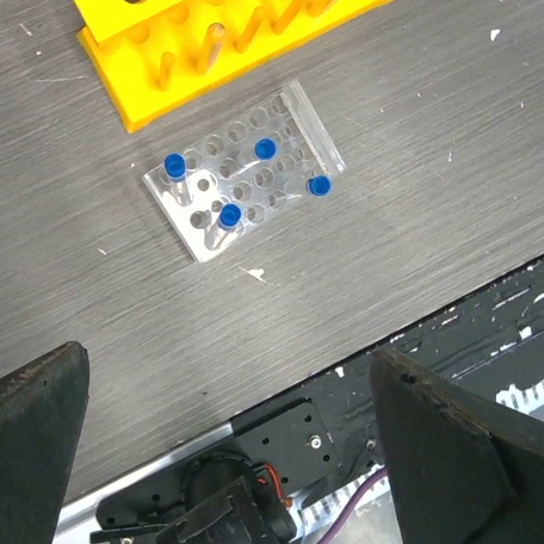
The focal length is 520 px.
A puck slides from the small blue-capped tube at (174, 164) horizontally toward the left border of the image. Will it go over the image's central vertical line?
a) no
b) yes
a
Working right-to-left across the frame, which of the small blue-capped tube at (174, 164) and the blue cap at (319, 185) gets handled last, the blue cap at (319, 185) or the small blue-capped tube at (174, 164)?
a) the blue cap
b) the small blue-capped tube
b
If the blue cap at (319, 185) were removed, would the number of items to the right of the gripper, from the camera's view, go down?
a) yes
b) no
a
